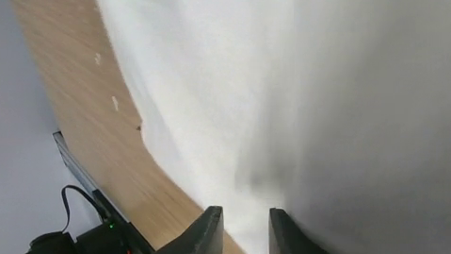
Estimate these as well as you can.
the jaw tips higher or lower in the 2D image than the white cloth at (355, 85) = lower
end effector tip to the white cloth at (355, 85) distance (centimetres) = 6.8
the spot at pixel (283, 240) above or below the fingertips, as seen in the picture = below
